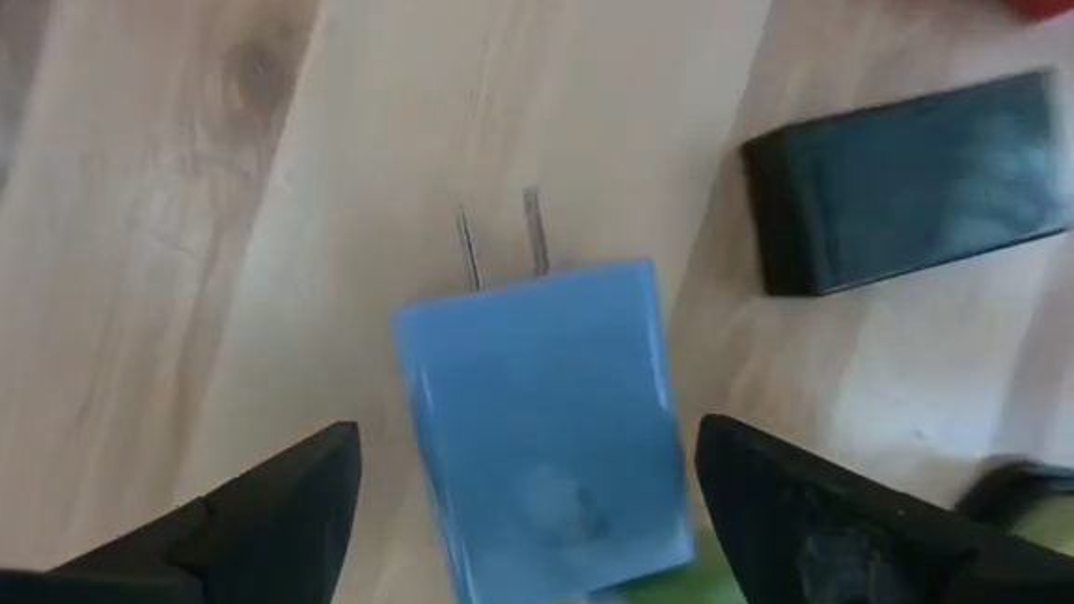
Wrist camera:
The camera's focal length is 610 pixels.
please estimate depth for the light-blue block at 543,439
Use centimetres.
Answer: Its depth is about 10 centimetres.
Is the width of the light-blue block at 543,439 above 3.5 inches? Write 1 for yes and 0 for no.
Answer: 0
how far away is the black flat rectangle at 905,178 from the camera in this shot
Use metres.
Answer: Somewhere near 0.12 metres.
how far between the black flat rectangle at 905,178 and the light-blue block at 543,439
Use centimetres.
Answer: Around 9 centimetres.
